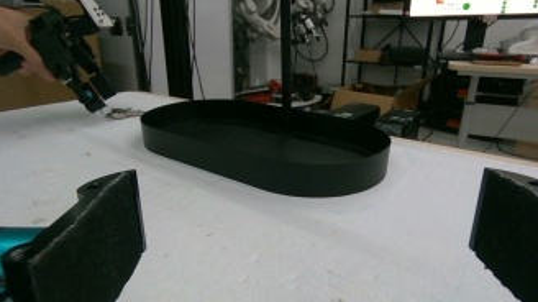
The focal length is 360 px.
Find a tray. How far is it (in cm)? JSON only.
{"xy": [300, 153], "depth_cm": 38.7}
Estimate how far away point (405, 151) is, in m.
0.394
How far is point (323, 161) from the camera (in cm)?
36.4
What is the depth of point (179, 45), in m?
1.105
